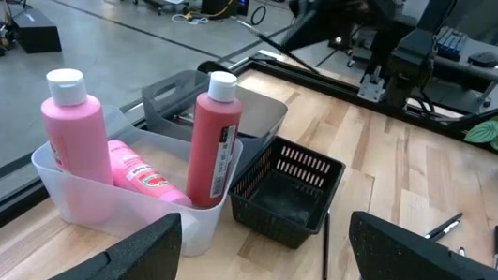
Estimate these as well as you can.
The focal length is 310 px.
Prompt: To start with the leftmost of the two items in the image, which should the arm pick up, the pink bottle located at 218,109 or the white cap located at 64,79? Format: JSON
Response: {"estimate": "the white cap"}

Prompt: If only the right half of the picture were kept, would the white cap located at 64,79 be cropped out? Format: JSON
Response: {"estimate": "yes"}

